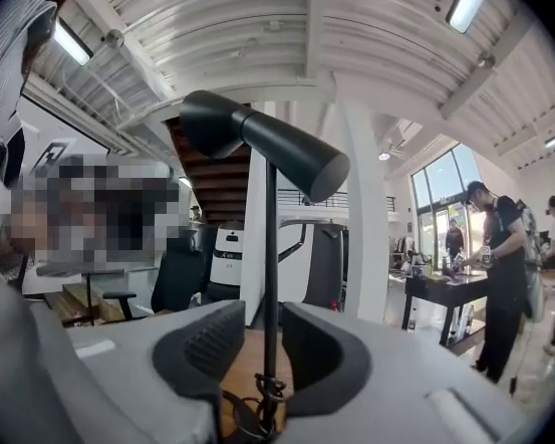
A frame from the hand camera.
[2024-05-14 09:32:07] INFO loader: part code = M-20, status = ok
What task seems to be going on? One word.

Assembly

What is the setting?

It is a bright indoor workspace with a high white ceiling and large windows.

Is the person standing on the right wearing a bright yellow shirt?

No, the person standing on the right is wearing a dark shirt.

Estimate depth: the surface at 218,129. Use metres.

About 0.18m

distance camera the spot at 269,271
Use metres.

About 0.13m

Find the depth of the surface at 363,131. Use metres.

About 1.06m

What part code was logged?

The logged part code is M-20.

